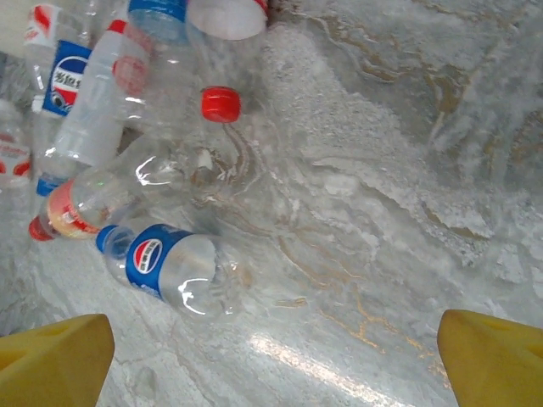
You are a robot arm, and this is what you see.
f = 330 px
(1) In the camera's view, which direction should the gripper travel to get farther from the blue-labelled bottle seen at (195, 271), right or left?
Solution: right
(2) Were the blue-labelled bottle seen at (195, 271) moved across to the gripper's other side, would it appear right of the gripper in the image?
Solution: yes
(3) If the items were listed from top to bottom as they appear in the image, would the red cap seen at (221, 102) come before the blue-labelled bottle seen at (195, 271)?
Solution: yes
